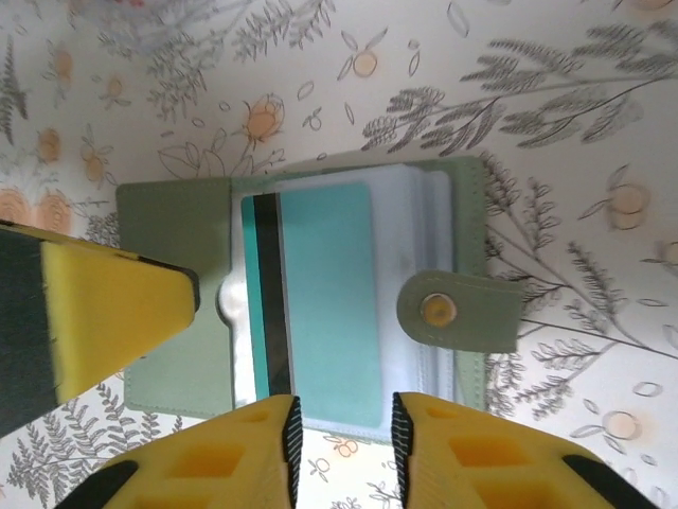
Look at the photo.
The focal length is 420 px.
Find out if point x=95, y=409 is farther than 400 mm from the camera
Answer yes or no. No.
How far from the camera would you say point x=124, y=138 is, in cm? 20.3 cm.
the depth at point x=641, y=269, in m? Roughly 0.123 m.
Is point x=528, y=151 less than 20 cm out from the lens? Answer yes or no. Yes.
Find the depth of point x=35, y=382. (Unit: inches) Point x=35, y=382 sits about 3.4 in away.
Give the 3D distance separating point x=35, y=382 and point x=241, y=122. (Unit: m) About 0.124 m, straight-line.
